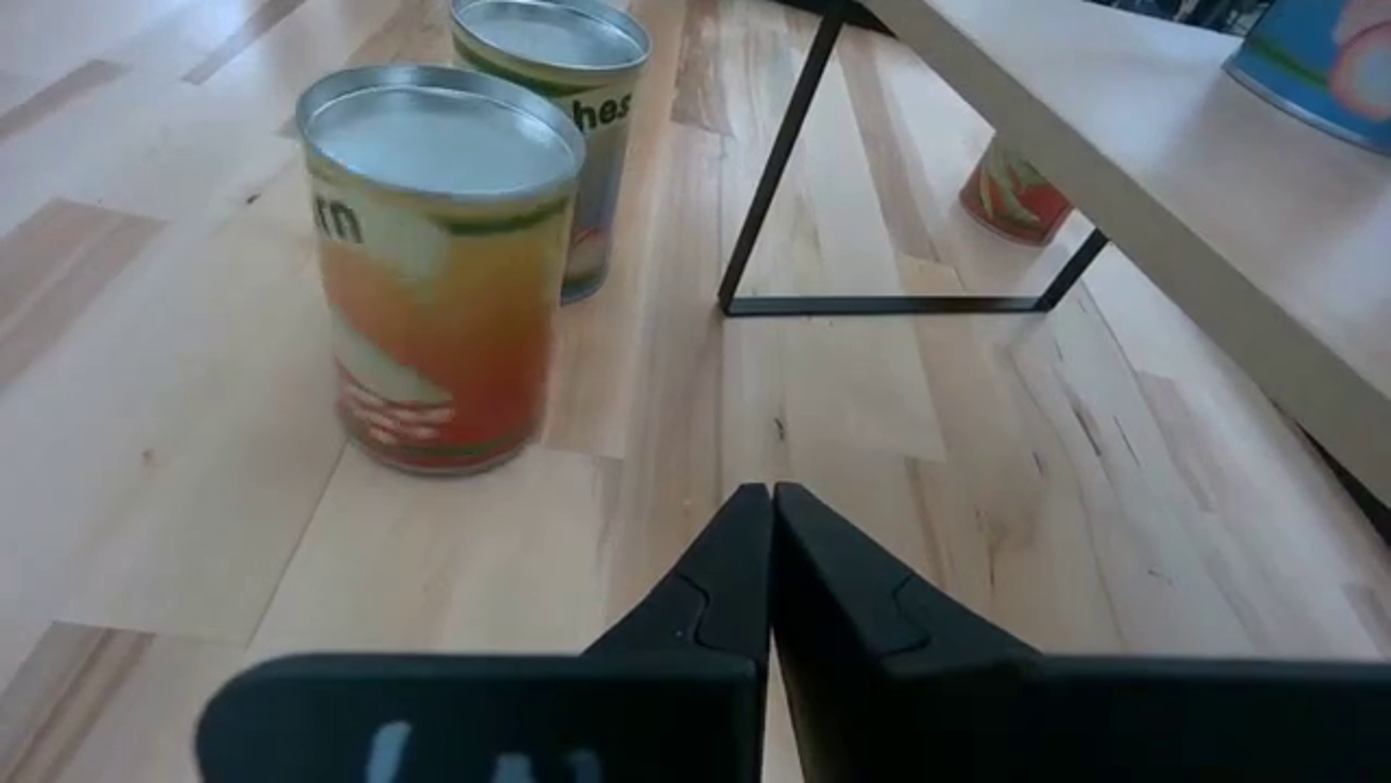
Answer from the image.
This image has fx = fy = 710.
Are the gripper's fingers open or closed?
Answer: The gripper's fingers are closed or very nearly closed, with their tips together.
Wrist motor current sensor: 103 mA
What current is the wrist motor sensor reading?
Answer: 103 mA
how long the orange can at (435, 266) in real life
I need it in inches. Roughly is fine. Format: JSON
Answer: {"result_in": 4}
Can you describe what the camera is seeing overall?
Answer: The camera looks over a light wooden surface with several labelled cans on it. On the right is a raised shelf on a thin black frame, with a blue can on top. Black gripper fingers point into the view from the bottom.
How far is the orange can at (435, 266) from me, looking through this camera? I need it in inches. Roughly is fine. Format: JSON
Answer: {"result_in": 7}
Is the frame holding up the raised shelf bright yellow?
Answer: No, it's black.
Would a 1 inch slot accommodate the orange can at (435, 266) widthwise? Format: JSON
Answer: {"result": false}
